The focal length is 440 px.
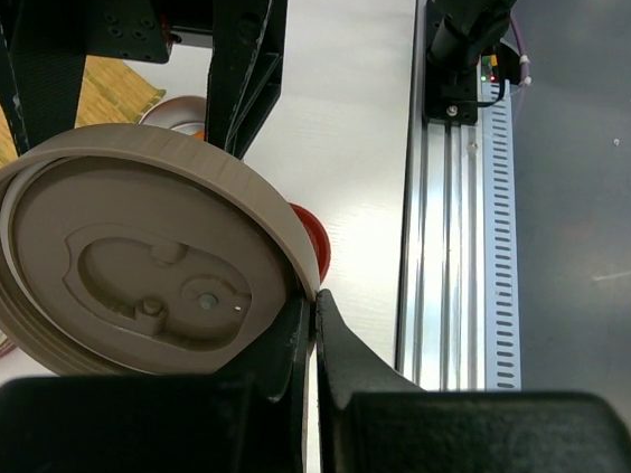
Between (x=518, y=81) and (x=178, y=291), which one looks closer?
(x=178, y=291)

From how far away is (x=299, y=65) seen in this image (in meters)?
0.568

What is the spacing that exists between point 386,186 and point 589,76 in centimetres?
34.1

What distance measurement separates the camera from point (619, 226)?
531 mm

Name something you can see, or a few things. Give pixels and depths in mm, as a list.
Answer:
- woven tray (111, 93): 505 mm

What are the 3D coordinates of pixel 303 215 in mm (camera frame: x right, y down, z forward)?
(-13, -23, 483)

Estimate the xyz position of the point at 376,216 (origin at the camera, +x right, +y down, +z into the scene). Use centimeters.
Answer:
(7.0, -2.3, 51.0)

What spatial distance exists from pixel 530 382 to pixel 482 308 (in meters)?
0.091

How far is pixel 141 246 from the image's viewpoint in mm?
145

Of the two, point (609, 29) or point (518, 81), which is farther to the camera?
point (609, 29)

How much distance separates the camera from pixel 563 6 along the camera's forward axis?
645 mm

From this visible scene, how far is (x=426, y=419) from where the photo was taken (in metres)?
0.032

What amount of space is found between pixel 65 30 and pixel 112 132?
0.303 ft

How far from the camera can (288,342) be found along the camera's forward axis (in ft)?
0.319

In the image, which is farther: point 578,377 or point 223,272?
point 578,377

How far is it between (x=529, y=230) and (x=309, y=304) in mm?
464

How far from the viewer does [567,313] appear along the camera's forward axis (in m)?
0.490

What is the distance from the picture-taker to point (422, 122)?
55.7cm
